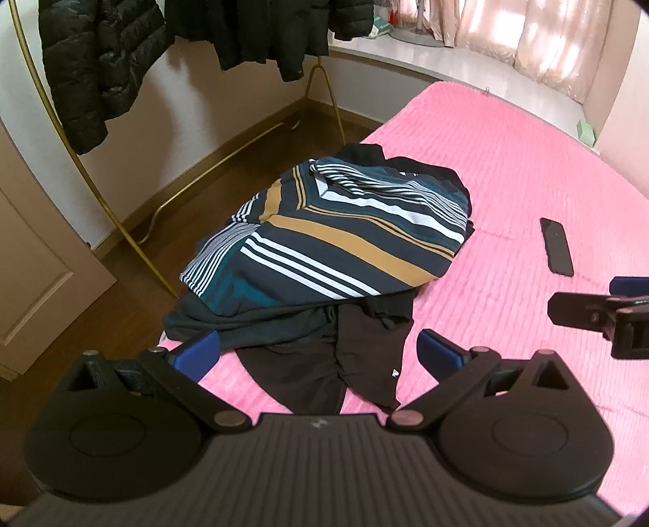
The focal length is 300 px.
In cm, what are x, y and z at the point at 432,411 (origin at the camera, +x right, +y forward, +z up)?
(2.7, 6.1, -3.7)

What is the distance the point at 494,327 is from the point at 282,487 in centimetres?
48.3

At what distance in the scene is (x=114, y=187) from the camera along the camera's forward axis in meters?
1.13

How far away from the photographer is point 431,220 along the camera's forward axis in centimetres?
40.8

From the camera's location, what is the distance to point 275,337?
388mm

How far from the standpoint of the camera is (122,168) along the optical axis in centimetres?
112.0

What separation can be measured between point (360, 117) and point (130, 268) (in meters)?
1.58

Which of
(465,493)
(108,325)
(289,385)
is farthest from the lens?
(108,325)

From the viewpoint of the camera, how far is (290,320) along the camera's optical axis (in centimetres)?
39.4

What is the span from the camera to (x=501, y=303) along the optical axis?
17.39 inches

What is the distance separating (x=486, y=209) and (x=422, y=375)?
1.268 feet

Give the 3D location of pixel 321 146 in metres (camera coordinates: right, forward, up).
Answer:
(0.018, 1.682, 0.649)

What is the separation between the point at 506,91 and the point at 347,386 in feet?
4.57

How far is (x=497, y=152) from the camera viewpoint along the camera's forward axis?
0.67 metres

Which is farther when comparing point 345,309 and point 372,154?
point 372,154

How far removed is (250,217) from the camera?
467mm

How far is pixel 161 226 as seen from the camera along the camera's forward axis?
1.38 metres

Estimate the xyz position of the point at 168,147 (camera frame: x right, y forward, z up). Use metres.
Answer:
(-0.745, 1.272, 0.541)

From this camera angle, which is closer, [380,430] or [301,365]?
[380,430]

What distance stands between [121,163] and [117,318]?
0.70 metres

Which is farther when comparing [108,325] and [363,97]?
[363,97]

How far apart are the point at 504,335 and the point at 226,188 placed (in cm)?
144.6

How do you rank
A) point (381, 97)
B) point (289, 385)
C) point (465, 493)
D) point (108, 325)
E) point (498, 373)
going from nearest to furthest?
point (465, 493) → point (498, 373) → point (289, 385) → point (108, 325) → point (381, 97)
